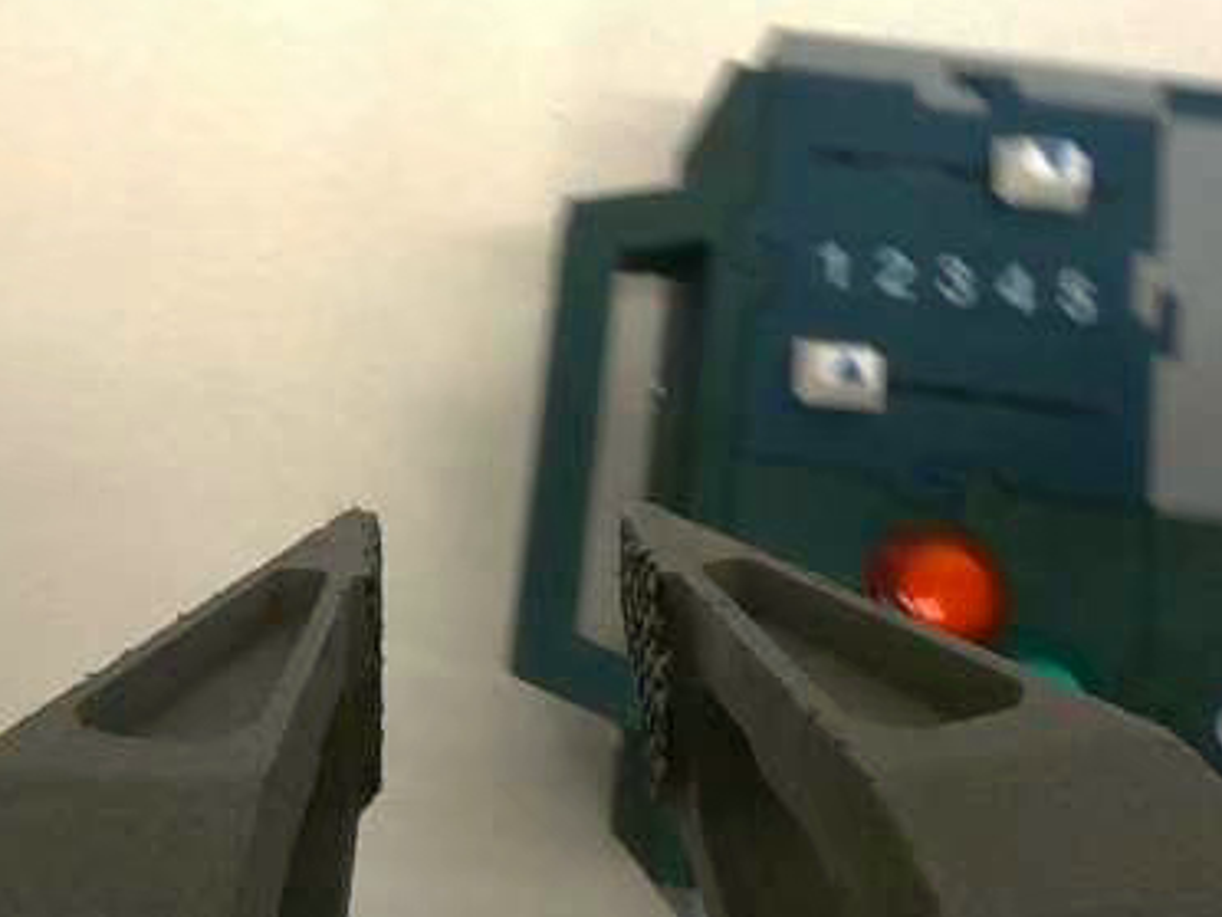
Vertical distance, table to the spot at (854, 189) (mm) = 88
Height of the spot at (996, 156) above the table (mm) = 88
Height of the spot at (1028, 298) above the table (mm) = 87
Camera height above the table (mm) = 431
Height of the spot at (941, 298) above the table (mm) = 88
